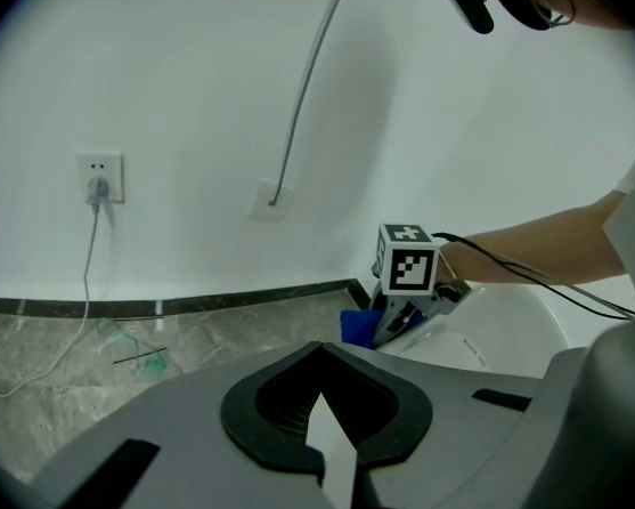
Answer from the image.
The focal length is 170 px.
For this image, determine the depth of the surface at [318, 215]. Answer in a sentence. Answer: Looking through the camera, the surface at [318, 215] is about 465 millimeters away.
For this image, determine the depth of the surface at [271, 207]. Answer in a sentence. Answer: Looking through the camera, the surface at [271, 207] is about 374 millimeters away.
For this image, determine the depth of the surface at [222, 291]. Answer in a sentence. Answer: Looking through the camera, the surface at [222, 291] is about 470 millimeters away.
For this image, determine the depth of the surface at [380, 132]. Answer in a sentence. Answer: Looking through the camera, the surface at [380, 132] is about 355 millimeters away.
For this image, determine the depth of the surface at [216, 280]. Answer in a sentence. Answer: Looking through the camera, the surface at [216, 280] is about 430 millimeters away.
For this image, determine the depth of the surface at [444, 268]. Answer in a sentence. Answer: Looking through the camera, the surface at [444, 268] is about 211 millimeters away.
